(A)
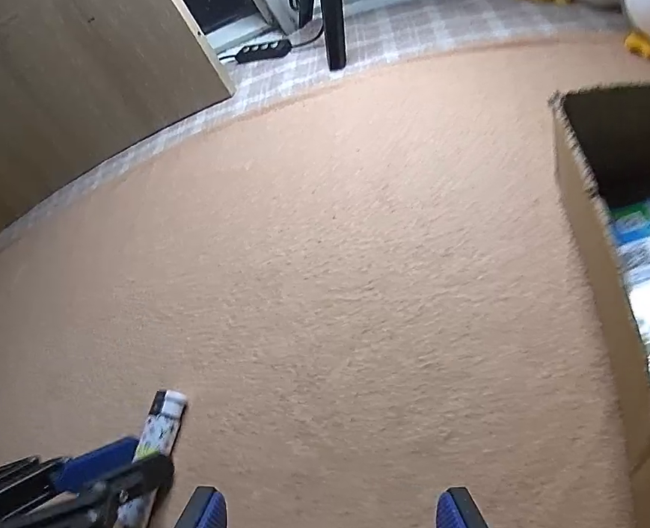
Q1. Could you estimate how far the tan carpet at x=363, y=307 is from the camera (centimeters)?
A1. About 23.6 centimetres

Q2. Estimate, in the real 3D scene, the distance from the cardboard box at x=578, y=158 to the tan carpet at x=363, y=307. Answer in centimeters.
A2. About 12.9 centimetres

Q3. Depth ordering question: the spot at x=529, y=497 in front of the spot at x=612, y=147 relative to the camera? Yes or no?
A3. Yes

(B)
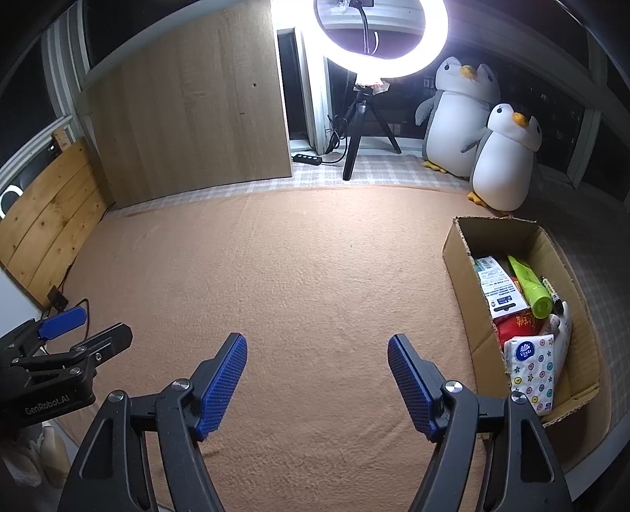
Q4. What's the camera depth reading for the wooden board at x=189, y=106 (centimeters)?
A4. About 36.8 centimetres

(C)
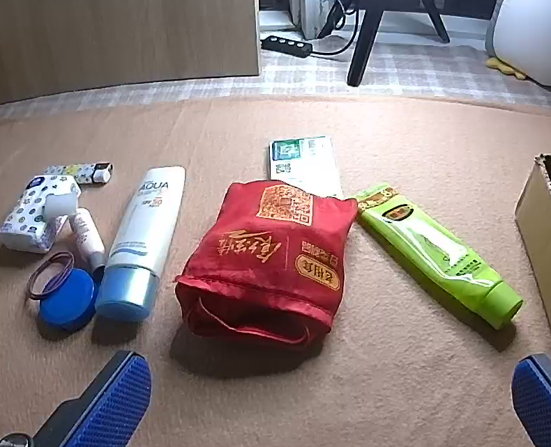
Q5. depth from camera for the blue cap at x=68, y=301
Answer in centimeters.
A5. About 29.1 centimetres

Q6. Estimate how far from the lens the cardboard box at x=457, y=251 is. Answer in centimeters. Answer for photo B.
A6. About 25.6 centimetres

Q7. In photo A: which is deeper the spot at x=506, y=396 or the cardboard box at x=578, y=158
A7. The spot at x=506, y=396

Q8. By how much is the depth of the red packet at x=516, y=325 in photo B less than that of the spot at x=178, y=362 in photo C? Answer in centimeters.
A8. 8.7 centimetres

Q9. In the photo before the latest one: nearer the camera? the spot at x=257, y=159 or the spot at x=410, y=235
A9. The spot at x=410, y=235

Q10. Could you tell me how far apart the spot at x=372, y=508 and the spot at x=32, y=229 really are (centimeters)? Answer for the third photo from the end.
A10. About 53.7 centimetres

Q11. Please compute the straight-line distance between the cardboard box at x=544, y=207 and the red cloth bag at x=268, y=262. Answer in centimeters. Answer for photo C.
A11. About 19.2 centimetres

